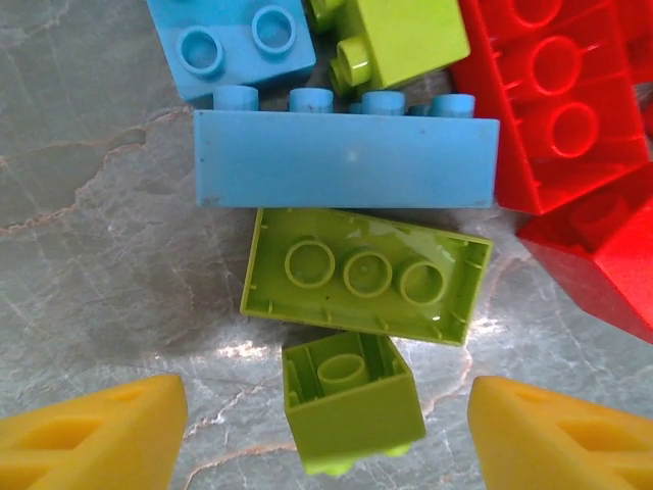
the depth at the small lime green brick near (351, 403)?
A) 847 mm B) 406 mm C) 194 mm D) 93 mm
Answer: D) 93 mm
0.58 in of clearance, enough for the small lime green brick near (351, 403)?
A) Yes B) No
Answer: B) No
